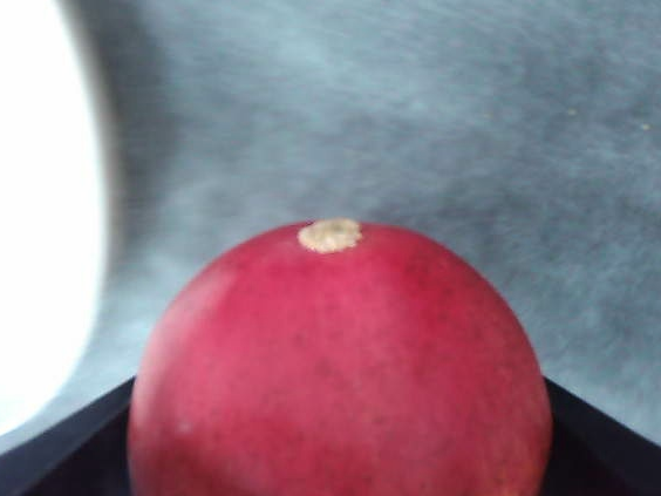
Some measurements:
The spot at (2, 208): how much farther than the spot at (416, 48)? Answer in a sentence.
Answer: In this image, the spot at (2, 208) is behind the spot at (416, 48) by roughly 3.9 cm.
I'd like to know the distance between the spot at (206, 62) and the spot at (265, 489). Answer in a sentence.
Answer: The spot at (265, 489) lies at a distance from the spot at (206, 62) of about 11.1 cm.
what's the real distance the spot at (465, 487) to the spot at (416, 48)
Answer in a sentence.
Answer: Measured point to point, the spot at (465, 487) and the spot at (416, 48) are 9.7 cm apart.
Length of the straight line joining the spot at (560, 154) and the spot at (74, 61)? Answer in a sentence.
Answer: The spot at (560, 154) and the spot at (74, 61) sit about 12.0 cm from each other.
